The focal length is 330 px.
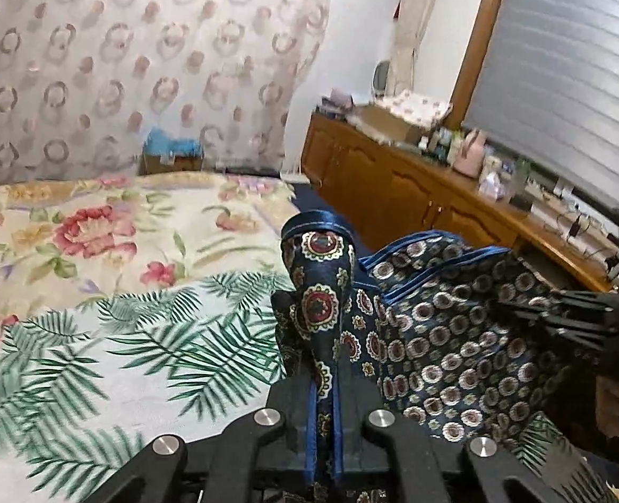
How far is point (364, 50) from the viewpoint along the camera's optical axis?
1.837 m

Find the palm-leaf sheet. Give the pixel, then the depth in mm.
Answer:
(84, 362), 199 mm

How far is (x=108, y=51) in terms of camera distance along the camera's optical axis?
118.6 centimetres

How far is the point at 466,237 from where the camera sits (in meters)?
1.212

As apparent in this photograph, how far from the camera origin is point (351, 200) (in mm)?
1761

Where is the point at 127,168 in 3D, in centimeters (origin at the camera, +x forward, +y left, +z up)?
(157.4, 99.6, 46.4)

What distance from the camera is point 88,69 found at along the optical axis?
1179 mm

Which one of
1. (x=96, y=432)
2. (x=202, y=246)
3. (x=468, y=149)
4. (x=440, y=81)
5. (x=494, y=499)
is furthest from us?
(x=440, y=81)

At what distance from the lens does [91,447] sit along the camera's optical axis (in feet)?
0.493

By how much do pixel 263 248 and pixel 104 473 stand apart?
2.549 ft

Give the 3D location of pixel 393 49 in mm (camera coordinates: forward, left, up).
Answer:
(1700, -491, 1251)

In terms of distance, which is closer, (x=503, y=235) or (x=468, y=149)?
(x=503, y=235)

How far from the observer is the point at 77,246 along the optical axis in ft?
2.254

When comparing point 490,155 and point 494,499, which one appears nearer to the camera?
point 494,499

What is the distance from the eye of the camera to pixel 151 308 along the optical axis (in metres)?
0.499

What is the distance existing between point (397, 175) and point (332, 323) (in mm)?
1482

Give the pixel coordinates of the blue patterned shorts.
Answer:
[444,337]

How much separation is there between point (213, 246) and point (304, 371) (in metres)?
0.790

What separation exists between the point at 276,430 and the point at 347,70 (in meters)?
2.183
